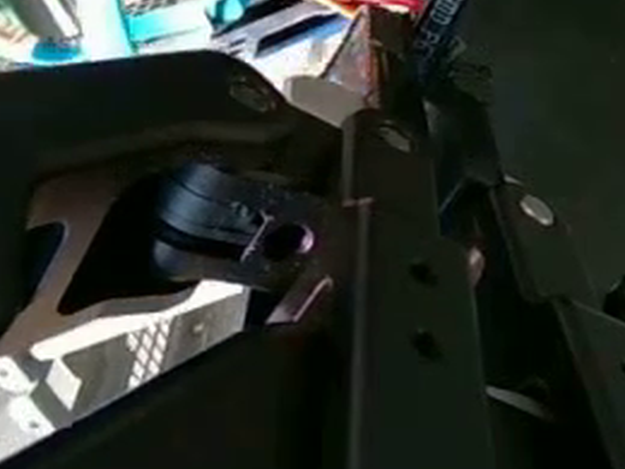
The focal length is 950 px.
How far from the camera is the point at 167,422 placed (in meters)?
0.07

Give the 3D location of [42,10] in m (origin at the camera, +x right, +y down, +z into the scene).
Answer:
(-0.100, -0.083, 0.349)

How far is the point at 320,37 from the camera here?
0.23 metres

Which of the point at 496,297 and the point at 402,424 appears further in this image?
the point at 496,297

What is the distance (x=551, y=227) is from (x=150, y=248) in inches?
2.06

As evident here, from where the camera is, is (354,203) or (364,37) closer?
(354,203)

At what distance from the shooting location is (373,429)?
73 millimetres

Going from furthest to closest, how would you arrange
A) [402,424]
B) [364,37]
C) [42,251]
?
[364,37] → [42,251] → [402,424]

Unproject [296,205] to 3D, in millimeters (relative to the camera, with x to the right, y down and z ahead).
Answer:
(-2, -3, 111)

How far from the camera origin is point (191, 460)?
0.236 ft

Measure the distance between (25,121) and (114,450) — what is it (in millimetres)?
36

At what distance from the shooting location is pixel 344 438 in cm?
7.2

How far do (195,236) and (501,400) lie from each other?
0.129ft

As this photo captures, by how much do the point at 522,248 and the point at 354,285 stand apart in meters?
0.04

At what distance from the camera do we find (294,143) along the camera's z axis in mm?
119

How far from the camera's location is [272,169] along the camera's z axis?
11.5 cm

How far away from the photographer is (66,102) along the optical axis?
9.6 centimetres

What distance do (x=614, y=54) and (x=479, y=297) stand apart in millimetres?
76

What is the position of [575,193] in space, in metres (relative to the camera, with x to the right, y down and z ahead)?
(0.053, -0.008, 0.189)

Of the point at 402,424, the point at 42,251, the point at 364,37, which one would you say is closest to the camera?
the point at 402,424

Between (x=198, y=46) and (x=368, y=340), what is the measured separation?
0.19m

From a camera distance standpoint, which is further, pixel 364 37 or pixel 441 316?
pixel 364 37

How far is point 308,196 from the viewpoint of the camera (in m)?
0.11
